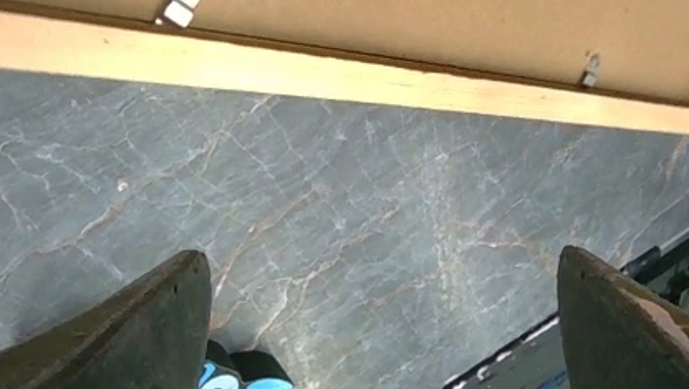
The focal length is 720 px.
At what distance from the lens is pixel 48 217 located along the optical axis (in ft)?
0.78

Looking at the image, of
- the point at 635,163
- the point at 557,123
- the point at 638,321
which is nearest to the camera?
the point at 638,321

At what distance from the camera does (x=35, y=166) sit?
226 millimetres

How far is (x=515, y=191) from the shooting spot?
0.36 metres

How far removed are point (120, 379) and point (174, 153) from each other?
156mm

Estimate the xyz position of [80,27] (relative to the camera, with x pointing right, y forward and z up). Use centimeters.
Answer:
(-7.2, 20.0, 4.6)

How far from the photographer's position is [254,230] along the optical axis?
0.928ft

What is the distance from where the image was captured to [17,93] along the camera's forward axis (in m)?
0.21

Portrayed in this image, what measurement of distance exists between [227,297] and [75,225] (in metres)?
0.07

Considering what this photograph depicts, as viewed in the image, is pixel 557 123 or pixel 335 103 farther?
pixel 557 123

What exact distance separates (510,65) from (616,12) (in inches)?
2.58

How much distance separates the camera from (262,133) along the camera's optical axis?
0.863ft

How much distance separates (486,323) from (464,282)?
0.04 metres

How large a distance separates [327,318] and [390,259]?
0.130 feet

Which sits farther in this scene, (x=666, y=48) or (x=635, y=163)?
(x=635, y=163)

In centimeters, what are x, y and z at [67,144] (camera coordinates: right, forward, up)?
(-8.6, 22.8, 1.6)

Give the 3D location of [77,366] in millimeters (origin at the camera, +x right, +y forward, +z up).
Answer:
(-32, 89, -21)

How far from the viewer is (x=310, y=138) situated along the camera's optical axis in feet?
0.90

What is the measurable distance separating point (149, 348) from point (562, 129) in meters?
0.29

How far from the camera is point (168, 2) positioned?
218 millimetres

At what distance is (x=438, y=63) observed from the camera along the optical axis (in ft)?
0.94

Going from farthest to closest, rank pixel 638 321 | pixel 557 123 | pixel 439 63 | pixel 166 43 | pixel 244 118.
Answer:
pixel 557 123 > pixel 439 63 > pixel 244 118 > pixel 166 43 > pixel 638 321

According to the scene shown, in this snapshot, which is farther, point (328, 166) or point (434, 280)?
point (434, 280)
